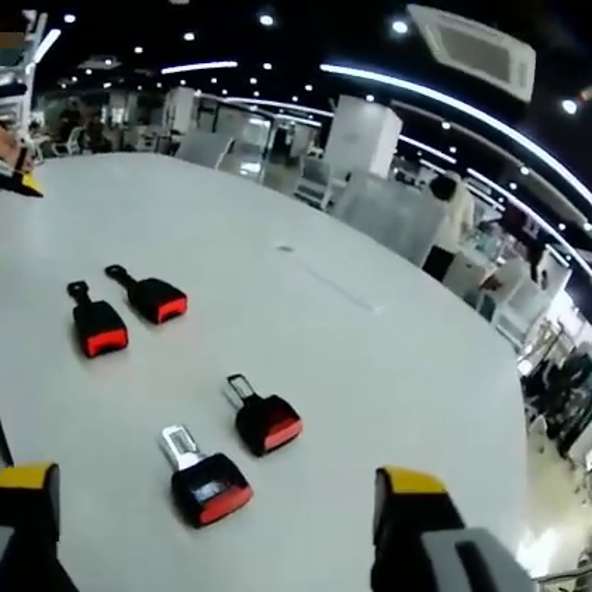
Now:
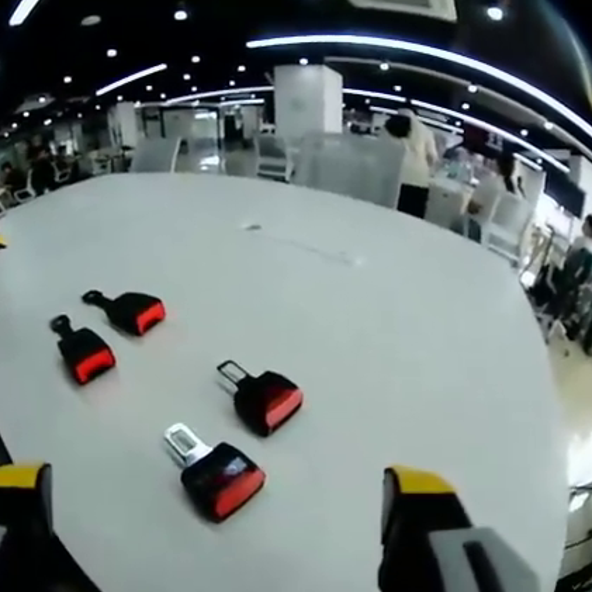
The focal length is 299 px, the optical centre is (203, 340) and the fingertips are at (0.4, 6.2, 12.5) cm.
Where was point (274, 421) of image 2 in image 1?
[272, 445]
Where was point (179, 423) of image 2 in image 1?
[179, 425]
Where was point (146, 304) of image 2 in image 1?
[171, 295]
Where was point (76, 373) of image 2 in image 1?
[86, 345]
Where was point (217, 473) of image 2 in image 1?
[208, 481]
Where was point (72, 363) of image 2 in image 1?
[83, 334]
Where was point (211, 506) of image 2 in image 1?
[196, 513]
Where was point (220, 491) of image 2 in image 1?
[208, 500]
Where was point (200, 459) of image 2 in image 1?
[194, 464]
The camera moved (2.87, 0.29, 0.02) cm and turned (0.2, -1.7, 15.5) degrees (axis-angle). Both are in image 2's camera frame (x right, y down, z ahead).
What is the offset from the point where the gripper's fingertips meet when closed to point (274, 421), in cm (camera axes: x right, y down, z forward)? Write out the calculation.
Same point in image 1: (272, 445)
Lens distortion: too large to triangulate
Estimated depth ≈ 23.9 cm
Right of the camera ≈ 5.9 cm
Down from the camera ≈ 6.7 cm
From the fingertips = (right, down, depth) - fingertips = (5.9, 6.7, 23.9) - (0.4, 6.2, 12.5) = (5.5, 0.5, 11.4) cm
Would closing now pinch that exact spot? no
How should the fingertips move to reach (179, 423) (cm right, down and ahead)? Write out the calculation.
Same point in image 1: (179, 425)
Lens distortion: small
Corrected for the turn = (179, 425) rotated by (-0.2, 1.7, -15.5) degrees = (211, 428)
Disparity in x = 211 - 179 = 32 px
Pixels from centre = 211 - 203 = 8 px
Depth = (focal length × move right - pixels from centre × move ahead) / disparity = (299 × 2.87 - 8 × 0.02) / 32 = (858.13 - 0.16) / 32 = 857.97 / 32 = 26.8 cm
Right of the camera ≈ -2.3 cm
Down from the camera ≈ 7.7 cm
From the fingertips = (right, down, depth) - fingertips = (-2.3, 7.7, 26.8) - (0.4, 6.2, 12.5) = (-2.7, 1.5, 14.3) cm
Would closing now pinch that exact spot? no
